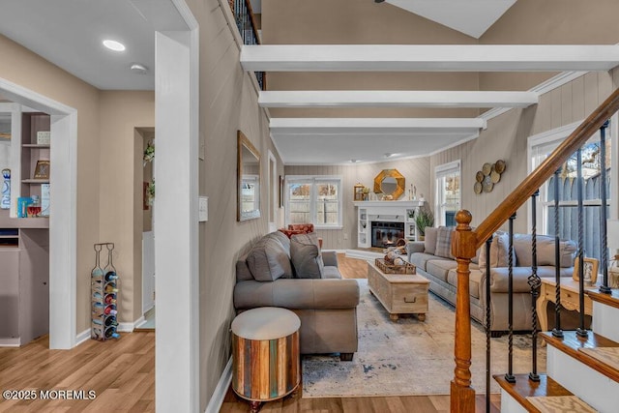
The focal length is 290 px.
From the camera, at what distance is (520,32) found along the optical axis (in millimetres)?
3719

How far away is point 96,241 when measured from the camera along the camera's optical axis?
9.60 feet

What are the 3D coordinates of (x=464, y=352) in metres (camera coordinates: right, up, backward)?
(0.76, -0.71, -1.40)

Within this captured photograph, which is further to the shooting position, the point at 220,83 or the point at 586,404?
the point at 220,83

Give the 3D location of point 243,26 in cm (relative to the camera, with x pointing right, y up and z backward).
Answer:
(-62, 169, -271)

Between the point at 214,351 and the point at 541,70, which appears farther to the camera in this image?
the point at 541,70

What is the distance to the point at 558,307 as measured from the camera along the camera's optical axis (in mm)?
1391

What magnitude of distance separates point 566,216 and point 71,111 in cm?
524

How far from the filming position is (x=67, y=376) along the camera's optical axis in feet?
7.19

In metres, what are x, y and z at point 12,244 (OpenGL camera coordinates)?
(-2.92, -0.37, -2.83)

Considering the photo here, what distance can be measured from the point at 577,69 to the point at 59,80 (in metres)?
4.61

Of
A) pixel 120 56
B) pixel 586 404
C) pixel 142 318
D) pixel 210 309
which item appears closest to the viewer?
pixel 586 404

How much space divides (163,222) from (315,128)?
3.40m

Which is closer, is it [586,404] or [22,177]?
[586,404]

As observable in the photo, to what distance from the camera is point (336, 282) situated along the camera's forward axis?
2.29 meters

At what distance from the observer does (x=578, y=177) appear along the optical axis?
144 cm

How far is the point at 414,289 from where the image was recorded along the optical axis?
316 cm

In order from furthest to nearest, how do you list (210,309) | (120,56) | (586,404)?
(120,56) → (210,309) → (586,404)

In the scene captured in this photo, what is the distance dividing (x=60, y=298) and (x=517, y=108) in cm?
566

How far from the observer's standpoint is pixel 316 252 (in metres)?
2.41

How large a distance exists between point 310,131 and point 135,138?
2.52 metres

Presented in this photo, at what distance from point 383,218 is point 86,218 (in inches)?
243

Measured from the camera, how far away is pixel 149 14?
4.33ft
